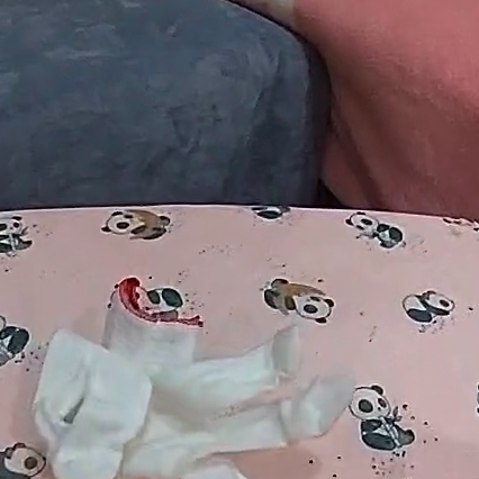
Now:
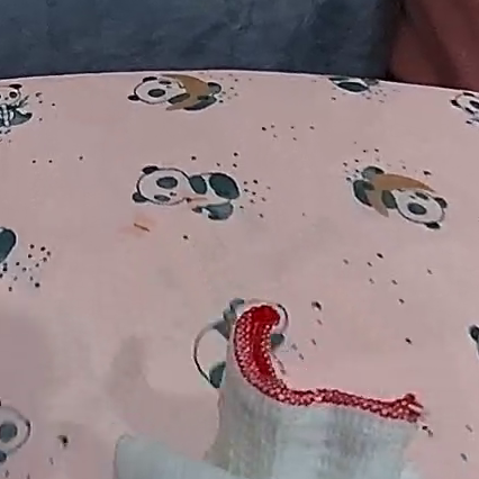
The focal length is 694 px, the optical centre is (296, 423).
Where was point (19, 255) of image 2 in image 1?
[32, 347]
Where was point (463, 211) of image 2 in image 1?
[346, 308]
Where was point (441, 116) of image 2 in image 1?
[336, 233]
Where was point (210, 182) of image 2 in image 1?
[162, 295]
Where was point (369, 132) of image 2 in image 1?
[279, 250]
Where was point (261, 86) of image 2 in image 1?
[200, 217]
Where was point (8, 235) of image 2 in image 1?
[23, 333]
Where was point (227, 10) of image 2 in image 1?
[178, 136]
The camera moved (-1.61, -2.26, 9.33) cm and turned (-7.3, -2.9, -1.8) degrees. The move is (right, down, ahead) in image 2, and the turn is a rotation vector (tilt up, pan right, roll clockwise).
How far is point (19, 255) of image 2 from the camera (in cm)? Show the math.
Same point in image 1: (32, 347)
Lens distortion: too large to triangulate
Estimated depth ≈ 19.6 cm
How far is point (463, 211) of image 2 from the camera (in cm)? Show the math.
Same point in image 1: (346, 308)
Lens distortion: too large to triangulate
Estimated depth ≈ 23.9 cm
